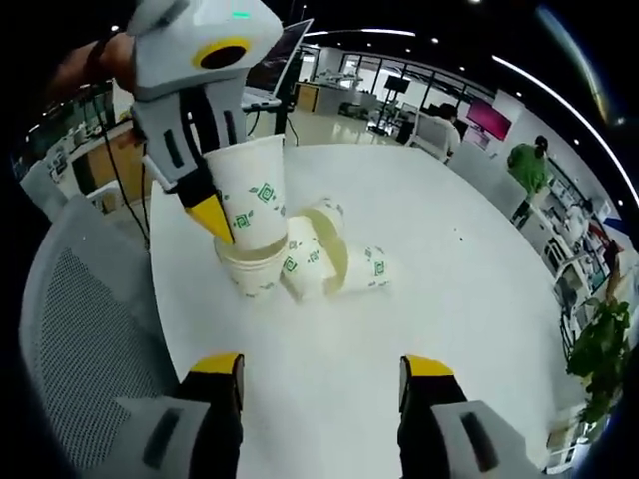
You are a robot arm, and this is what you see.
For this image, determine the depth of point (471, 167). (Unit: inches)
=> roughly 31 in
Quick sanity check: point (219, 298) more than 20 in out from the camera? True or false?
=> false
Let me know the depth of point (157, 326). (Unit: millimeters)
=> roughly 206 mm
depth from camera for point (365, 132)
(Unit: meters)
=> roughly 3.46 m
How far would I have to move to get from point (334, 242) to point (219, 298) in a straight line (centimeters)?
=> roughly 16 cm
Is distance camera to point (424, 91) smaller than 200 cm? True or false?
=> false
